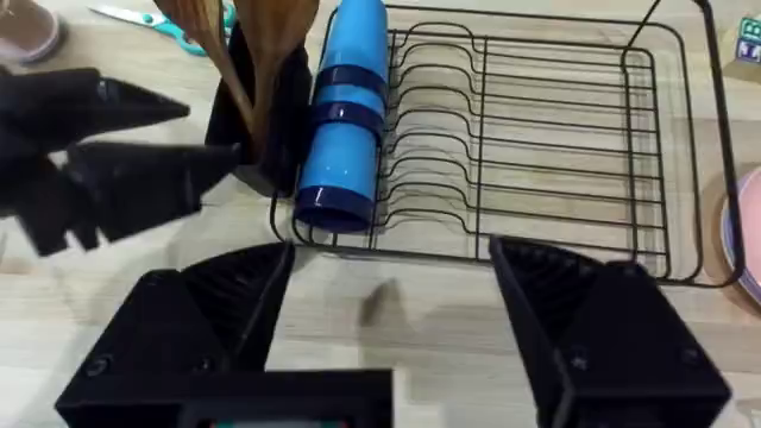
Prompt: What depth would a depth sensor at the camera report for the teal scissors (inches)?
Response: 21.5 inches.

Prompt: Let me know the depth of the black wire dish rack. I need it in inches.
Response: 19.3 inches.

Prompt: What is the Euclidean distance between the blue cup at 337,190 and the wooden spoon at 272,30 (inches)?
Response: 5.5 inches.

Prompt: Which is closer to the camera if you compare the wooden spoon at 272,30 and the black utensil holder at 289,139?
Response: The wooden spoon.

